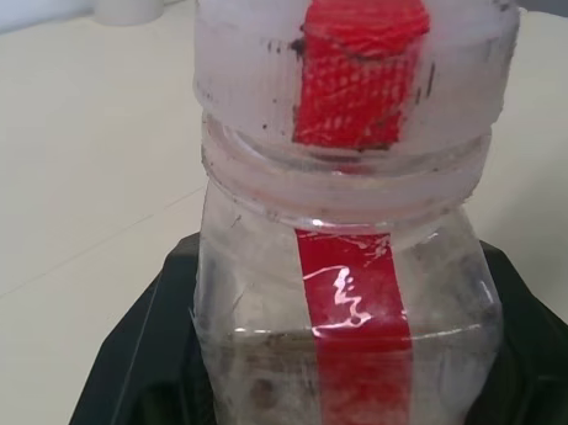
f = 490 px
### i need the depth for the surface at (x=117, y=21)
54.2 centimetres

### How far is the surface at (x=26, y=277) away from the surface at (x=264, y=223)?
24.4 centimetres

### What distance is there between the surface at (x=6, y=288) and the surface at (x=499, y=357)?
26.0 centimetres

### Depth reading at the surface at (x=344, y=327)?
5.8 centimetres

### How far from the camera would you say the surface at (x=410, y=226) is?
6.1 centimetres

